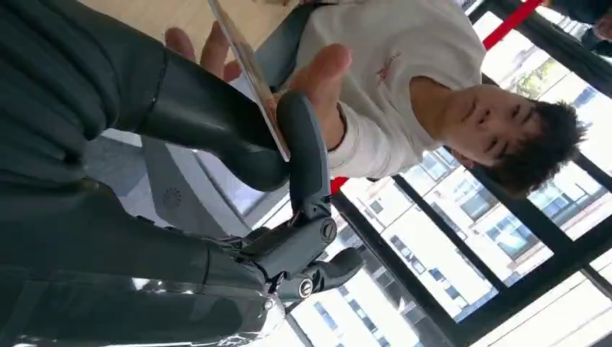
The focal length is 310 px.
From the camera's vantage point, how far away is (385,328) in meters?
3.484

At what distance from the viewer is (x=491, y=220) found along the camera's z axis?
299.8 cm

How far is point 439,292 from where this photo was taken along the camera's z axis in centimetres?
314.5

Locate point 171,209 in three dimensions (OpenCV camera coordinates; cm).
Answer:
(-57.0, 14.1, 131.3)

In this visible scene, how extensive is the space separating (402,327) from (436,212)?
1.328 meters

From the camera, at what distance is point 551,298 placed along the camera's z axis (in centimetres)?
281.2

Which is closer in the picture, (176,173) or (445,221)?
(176,173)

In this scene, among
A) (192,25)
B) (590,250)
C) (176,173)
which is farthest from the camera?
(590,250)

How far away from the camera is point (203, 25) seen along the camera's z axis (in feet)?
1.646

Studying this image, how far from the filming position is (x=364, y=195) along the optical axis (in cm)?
356.8

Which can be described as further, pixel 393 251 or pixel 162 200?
pixel 393 251

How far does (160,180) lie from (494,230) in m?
2.976

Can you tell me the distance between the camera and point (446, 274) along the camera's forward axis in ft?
10.281

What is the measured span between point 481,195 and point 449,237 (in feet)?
1.707

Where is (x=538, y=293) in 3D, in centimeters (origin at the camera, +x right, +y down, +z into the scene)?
(205.3, 104.6, 273.9)

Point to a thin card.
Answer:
(248, 65)

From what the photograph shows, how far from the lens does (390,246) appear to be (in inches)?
133.31

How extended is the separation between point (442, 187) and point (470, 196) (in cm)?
28.1
